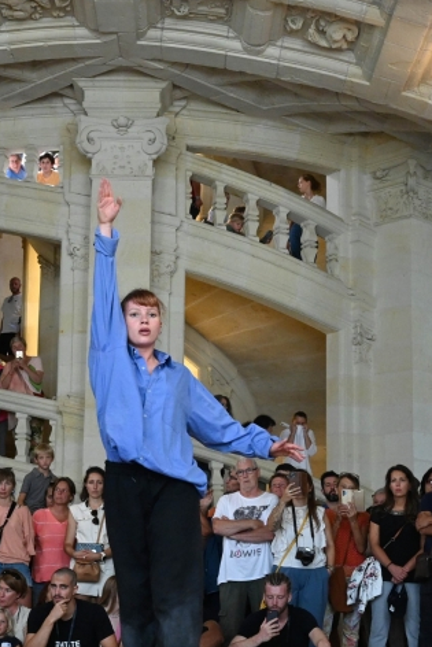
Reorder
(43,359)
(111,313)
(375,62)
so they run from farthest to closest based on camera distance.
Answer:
(43,359)
(375,62)
(111,313)

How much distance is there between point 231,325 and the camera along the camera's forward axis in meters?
18.6

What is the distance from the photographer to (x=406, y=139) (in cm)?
1641

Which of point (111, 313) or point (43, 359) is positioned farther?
point (43, 359)

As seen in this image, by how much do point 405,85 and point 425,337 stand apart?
3175 millimetres

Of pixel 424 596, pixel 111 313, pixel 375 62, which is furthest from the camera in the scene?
pixel 375 62

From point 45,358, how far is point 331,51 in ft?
18.3

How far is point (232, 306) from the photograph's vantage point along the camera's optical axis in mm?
18222

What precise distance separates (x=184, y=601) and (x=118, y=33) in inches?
390

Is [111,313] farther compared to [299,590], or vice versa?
[299,590]

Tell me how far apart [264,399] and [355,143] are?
4174 millimetres

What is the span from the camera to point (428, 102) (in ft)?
47.9

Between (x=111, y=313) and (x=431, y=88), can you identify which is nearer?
(x=111, y=313)

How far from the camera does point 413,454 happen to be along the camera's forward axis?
15718mm

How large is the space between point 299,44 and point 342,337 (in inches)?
141

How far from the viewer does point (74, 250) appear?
1553cm

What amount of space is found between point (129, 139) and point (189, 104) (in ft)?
3.51

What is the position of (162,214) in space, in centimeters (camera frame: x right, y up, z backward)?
(-59, 119, -1574)

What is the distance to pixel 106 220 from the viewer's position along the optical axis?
5882mm

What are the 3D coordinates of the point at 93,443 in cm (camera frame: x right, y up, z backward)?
(-123, -121, -1453)

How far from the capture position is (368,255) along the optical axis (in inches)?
665

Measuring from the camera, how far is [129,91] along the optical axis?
15.6m

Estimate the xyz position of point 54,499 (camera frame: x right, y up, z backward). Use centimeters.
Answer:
(-128, -139, -1133)
